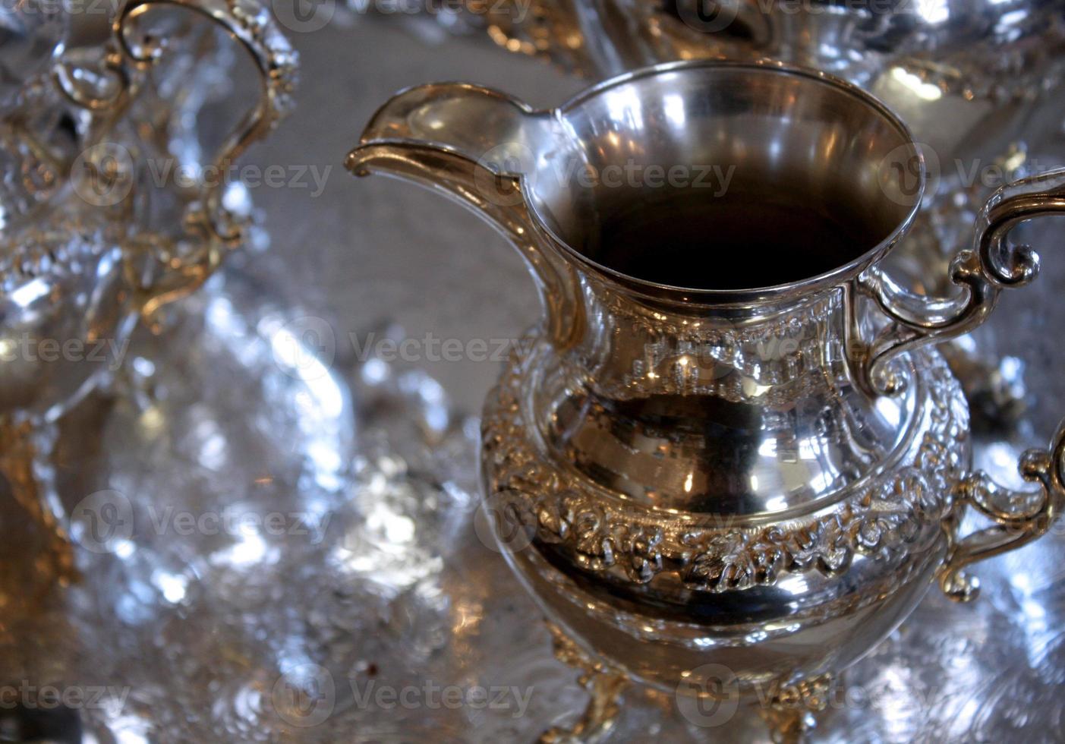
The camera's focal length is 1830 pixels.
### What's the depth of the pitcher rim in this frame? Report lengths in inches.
~12.9 inches

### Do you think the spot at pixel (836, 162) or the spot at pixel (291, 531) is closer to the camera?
the spot at pixel (836, 162)

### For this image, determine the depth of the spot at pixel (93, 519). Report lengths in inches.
~18.5 inches

